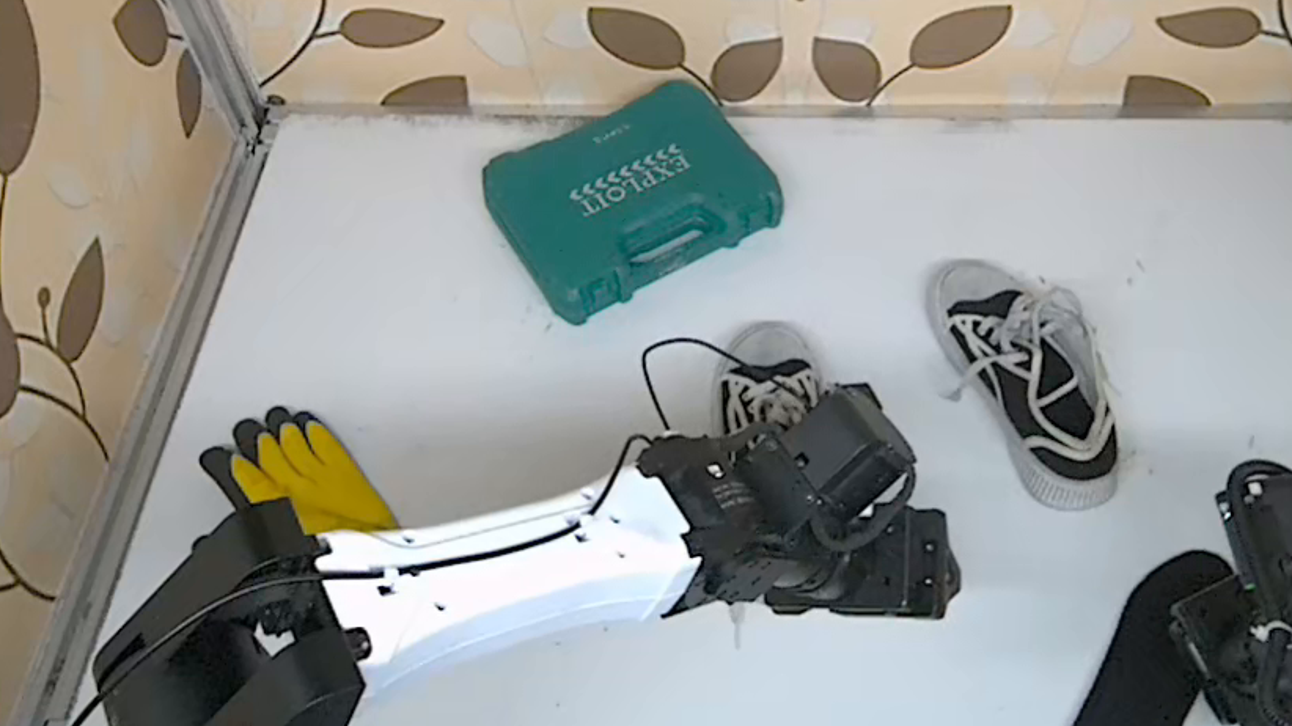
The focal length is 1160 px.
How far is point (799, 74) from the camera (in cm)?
123.3
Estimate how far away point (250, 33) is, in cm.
119.9
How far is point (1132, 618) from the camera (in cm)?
87.2
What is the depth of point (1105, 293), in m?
1.09
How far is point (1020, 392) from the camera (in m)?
0.94
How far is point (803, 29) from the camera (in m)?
1.19
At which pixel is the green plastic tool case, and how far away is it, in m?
(616, 200), 1.089 m
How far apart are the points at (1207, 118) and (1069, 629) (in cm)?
62.0
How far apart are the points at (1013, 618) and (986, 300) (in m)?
0.28
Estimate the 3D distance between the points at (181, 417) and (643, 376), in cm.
52.1
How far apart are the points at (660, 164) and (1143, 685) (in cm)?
60.3
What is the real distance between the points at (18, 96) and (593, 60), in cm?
51.7
